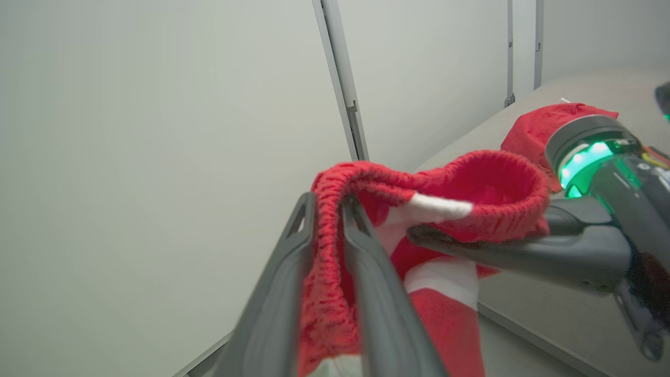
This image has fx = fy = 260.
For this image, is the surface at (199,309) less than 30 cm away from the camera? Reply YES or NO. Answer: NO
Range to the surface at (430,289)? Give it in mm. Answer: around 119 mm
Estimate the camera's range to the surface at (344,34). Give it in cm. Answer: around 69.6 cm
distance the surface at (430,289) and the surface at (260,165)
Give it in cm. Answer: around 56.8 cm
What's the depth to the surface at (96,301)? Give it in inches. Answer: around 18.8 in
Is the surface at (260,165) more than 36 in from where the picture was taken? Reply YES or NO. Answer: NO
